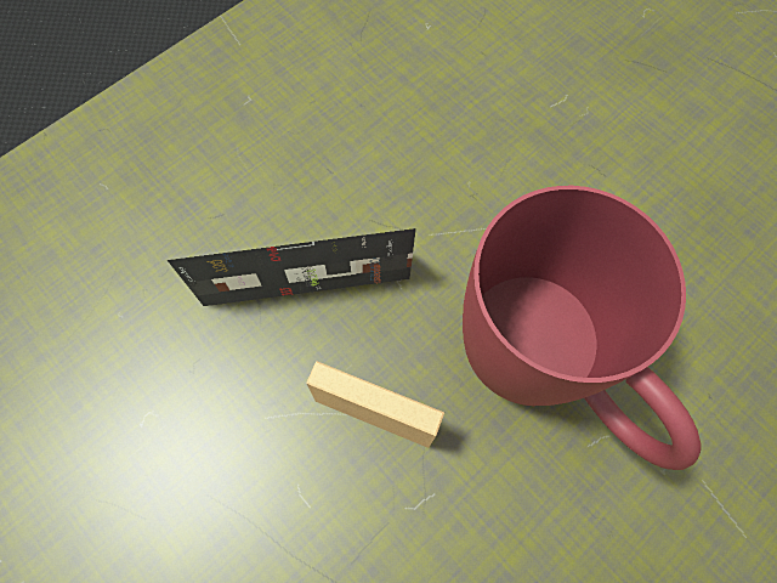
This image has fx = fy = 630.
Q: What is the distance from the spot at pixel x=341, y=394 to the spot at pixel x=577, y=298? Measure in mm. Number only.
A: 135
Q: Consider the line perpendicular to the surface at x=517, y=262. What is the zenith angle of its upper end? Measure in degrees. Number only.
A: 82
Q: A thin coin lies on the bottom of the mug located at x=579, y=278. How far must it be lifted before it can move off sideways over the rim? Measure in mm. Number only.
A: 80
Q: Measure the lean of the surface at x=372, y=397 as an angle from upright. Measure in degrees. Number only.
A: 90
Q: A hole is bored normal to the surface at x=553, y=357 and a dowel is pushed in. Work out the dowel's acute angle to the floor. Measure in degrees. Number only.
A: 90
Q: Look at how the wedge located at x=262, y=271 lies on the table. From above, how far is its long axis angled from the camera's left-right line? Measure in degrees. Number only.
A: 8
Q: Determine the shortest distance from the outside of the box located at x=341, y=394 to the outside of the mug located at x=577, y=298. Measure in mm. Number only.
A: 26
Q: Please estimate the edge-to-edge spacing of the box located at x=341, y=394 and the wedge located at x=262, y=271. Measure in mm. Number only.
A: 48
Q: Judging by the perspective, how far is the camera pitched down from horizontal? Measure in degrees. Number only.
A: 70
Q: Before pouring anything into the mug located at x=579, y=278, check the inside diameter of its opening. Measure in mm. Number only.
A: 76
